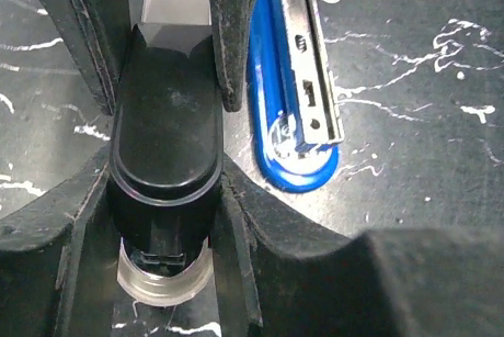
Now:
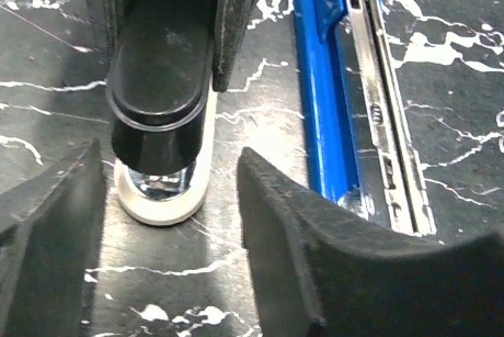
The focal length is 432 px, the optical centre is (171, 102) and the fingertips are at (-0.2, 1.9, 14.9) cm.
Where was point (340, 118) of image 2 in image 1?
[274, 50]
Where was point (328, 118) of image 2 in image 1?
[265, 52]
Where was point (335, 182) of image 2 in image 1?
[271, 108]
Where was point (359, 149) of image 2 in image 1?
[286, 76]
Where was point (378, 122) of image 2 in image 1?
[302, 50]
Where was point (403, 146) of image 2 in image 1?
[324, 70]
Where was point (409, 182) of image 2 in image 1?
[329, 100]
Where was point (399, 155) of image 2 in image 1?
[320, 78]
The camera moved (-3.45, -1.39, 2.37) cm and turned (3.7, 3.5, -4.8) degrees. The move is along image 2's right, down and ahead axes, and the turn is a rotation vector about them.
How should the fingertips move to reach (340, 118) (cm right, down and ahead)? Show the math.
In image 1: (274, 50)
Lens distortion: small
Without the rotation = (274, 50) rotated by (-3.7, -3.5, 4.8) degrees = (249, 86)
Disparity in x = 249 - 340 = -91 px
Pixels from centre = 249 - 171 = 78 px
Depth = (focal length * move right - pixels from centre * move ahead) / disparity = (432 * (-3.45) - 78 * 2.37) / (-91) = (-1490.4 - 184.86) / (-91) = -1675.26 / (-91) = 18.4 cm
Right of the camera = (x - centre x) * depth / focal length = (340 - 171) * 18.4 / 432 = 7.2 cm
Down from the camera = (y - centre y) * depth / focal length = (118 - 102) * 18.4 / 432 = 0.7 cm
Offset = (right, down, depth) - fingertips = (7.2, 0.7, 18.4) - (-0.2, 1.9, 14.9) = (7.4, -1.2, 3.5) cm
Would the fingertips close on that exact spot? no
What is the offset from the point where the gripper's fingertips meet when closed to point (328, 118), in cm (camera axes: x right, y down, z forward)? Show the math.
In image 1: (265, 52)
Lens distortion: small
Without the rotation = (265, 52) rotated by (-3.7, -3.5, 4.8) degrees = (240, 87)
Disparity in x = 240 - 328 = -88 px
Pixels from centre = 240 - 171 = 69 px
Depth = (focal length * move right - pixels from centre * move ahead) / disparity = (432 * (-3.45) - 69 * 2.37) / (-88) = (-1490.4 - 163.53) / (-88) = -1653.93 / (-88) = 18.8 cm
Right of the camera = (x - centre x) * depth / focal length = (328 - 171) * 18.8 / 432 = 6.8 cm
Down from the camera = (y - centre y) * depth / focal length = (118 - 102) * 18.8 / 432 = 0.7 cm
Offset = (right, down, depth) - fingertips = (6.8, 0.7, 18.8) - (-0.2, 1.9, 14.9) = (7.0, -1.2, 3.9) cm
Would the fingertips close on that exact spot? no
